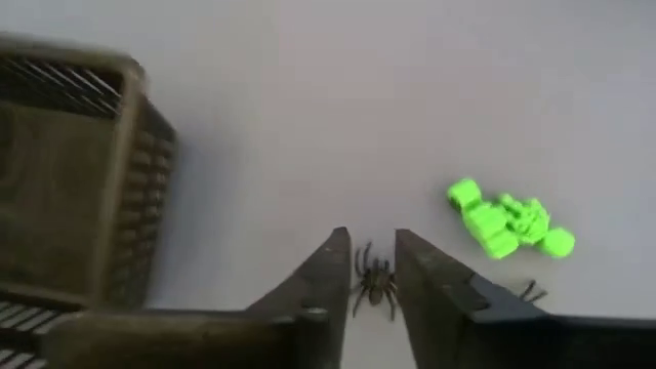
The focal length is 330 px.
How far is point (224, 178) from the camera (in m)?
0.147
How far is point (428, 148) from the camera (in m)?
0.146
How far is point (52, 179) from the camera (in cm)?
14.6
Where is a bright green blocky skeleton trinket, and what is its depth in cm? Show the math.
Location: (506, 223)
Edges: (460, 212), (573, 246)
Apparent span = √((573 − 460)² + (246 − 212)²) = 118 px
True span ≈ 4.7 cm
Depth = focal length × true span / apparent span = 330 × 4.7 / 118 = 13.1 cm
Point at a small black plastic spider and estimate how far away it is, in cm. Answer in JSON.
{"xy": [376, 285], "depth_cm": 14.4}
